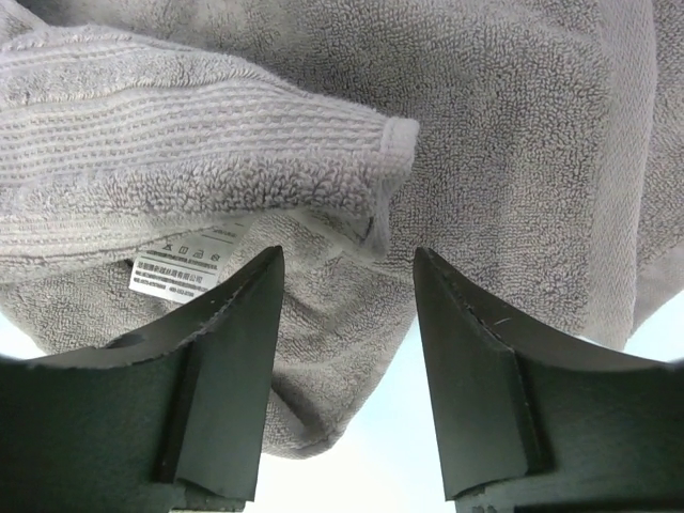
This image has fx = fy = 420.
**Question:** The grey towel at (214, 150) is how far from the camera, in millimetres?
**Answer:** 118 mm

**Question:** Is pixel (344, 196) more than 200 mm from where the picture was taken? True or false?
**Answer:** False

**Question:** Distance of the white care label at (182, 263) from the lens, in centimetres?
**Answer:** 14.6 cm

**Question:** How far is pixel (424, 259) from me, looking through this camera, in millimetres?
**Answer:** 134 mm

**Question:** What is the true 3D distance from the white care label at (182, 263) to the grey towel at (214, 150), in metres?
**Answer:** 0.047 m

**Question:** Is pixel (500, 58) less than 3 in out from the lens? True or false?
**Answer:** False

